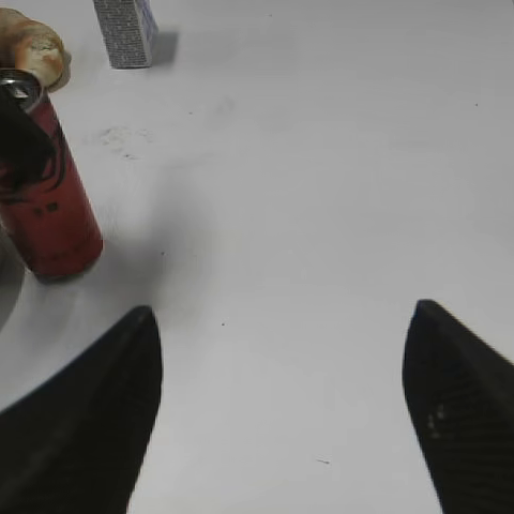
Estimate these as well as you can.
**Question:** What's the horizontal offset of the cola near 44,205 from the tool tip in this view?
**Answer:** 5.9 in to the left

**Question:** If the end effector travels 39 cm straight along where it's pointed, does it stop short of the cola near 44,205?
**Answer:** no

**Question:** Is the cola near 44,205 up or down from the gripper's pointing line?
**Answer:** down

